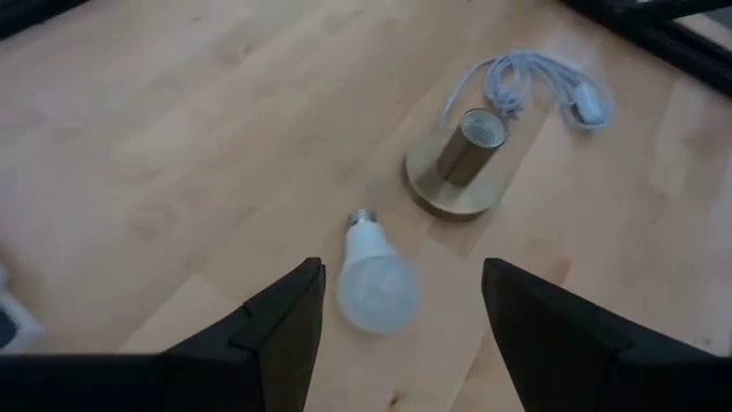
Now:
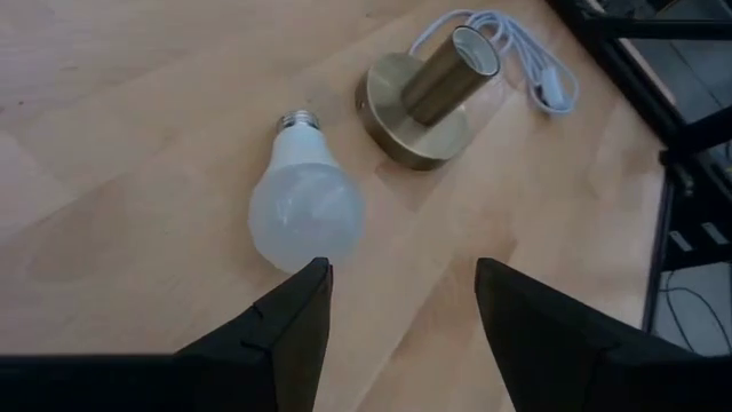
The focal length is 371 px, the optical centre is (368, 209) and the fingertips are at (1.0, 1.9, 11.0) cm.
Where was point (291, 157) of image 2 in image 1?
[357, 253]
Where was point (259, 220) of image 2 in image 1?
[345, 300]
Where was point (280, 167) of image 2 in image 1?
[351, 262]
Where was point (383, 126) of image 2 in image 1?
[425, 198]
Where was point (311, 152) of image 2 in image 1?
[370, 246]
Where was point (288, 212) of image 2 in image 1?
[363, 292]
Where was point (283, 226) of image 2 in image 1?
[360, 302]
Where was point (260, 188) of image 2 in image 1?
[341, 277]
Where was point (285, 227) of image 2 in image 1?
[362, 303]
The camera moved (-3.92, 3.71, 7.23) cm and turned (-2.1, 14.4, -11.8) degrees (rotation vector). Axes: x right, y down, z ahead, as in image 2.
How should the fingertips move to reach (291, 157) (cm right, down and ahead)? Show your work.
Match in image 1: (357, 253)
Lens distortion: small
With the camera's turn undone = (357, 253) rotated by (2.1, -14.4, 11.8) degrees = (254, 228)
Parallax in y = 228 - 157 = 71 px
Pixels from centre = 228 - 209 = 19 px
Depth = (focal length × move down - pixels from centre × move ahead) / parallax = (371 × 3.71 - 19 × 7.23) / 71 = (1376.41 - 137.37) / 71 = 1239.04 / 71 = 17.5 cm
Right of the camera = (x - centre x) × depth / focal length = (291 - 368) × 17.5 / 371 = -3.6 cm
Down from the camera = (y - centre y) × depth / focal length = (157 - 209) × 17.5 / 371 = -2.5 cm
From the fingertips = (right, down, depth) - fingertips = (-3.6, -2.5, 17.5) - (1.0, 1.9, 11.0) = (-4.6, -4.4, 6.5) cm
Between the fingers? no
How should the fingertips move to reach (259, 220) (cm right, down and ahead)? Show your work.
Match in image 1: (345, 300)
Lens distortion: small
With the camera's turn undone = (345, 300) rotated by (2.1, -14.4, 11.8) degrees = (231, 274)
Parallax in y = 274 - 220 = 54 px
Pixels from centre = 274 - 209 = 65 px
Depth = (focal length × move down - pixels from centre × move ahead) / parallax = (371 × 3.71 - 65 × 7.23) / 54 = (1376.41 - 469.95) / 54 = 906.46 / 54 = 16.8 cm
Right of the camera = (x - centre x) × depth / focal length = (259 - 368) × 16.8 / 371 = -4.9 cm
Down from the camera = (y - centre y) × depth / focal length = (220 - 209) × 16.8 / 371 = 0.5 cm
From the fingertips = (right, down, depth) - fingertips = (-4.9, 0.5, 16.8) - (1.0, 1.9, 11.0) = (-5.9, -1.4, 5.8) cm
Between the fingers? no
